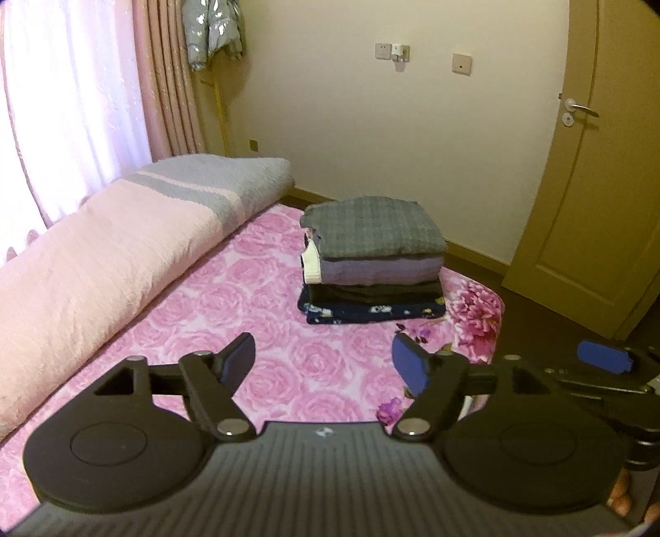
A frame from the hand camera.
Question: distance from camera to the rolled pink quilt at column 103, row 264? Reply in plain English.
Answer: It's about 697 mm away.

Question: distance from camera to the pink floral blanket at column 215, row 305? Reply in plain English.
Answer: It's about 718 mm away.

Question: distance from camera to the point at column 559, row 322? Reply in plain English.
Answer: It's about 1245 mm away.

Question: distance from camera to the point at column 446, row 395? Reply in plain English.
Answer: It's about 71 mm away.

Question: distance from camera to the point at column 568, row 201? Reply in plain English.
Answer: It's about 1024 mm away.

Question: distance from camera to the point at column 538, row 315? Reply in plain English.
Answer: It's about 1290 mm away.

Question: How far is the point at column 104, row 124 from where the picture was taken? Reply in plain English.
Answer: Maybe 1300 mm.

